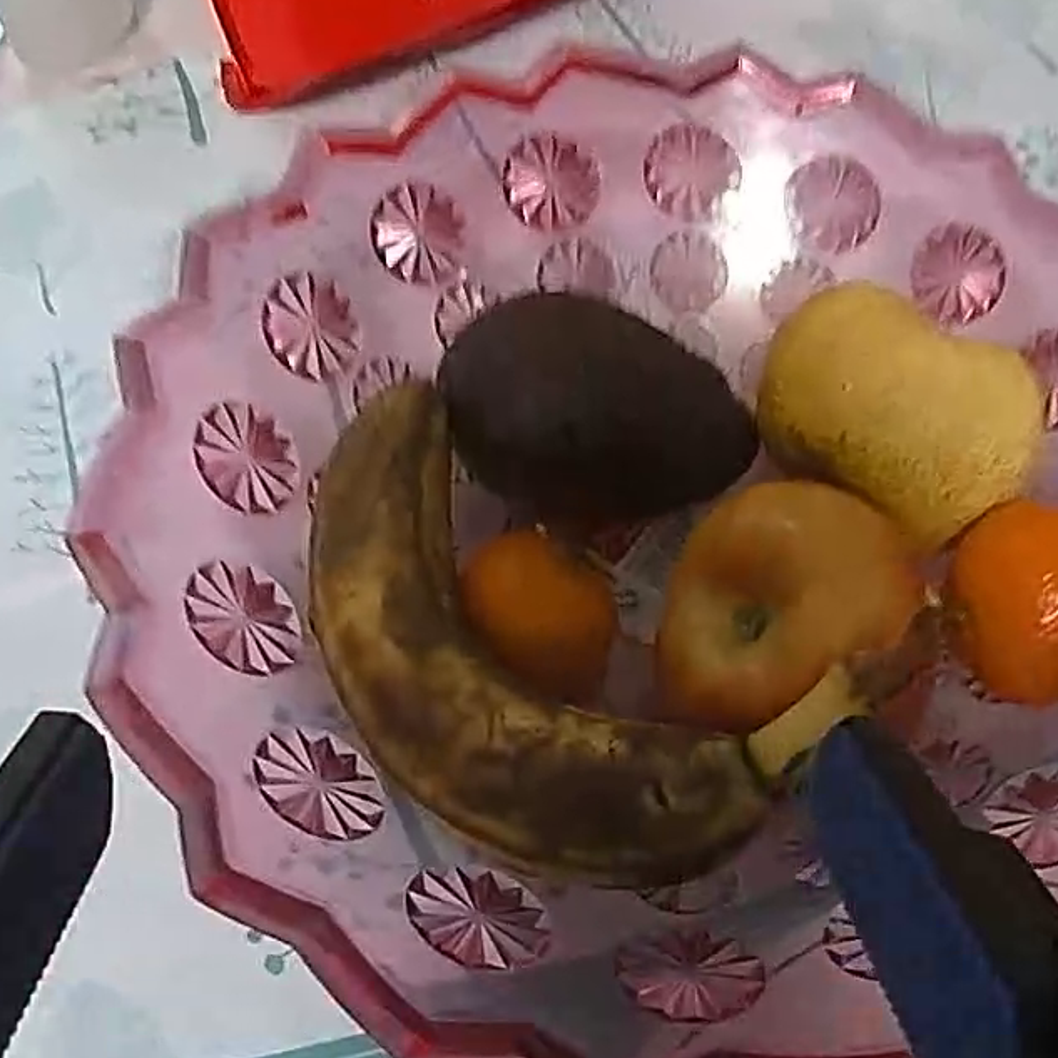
**Question:** What is the distance between the camera and the pale yellow pear? Use centimetres.
**Answer:** 21.0 centimetres

**Question:** Can I get the width of the reddish apple? Use centimetres.
**Answer:** 5.9 centimetres

**Question:** Give the depth of the small tangerine @ (539, 612) relative to the camera. Use centimetres.
**Answer:** 22.7 centimetres

**Question:** Give me the direct distance from the larger tangerine @ (1040, 604) to the small tangerine @ (539, 612). Use centimetres.
**Answer:** 11.0 centimetres

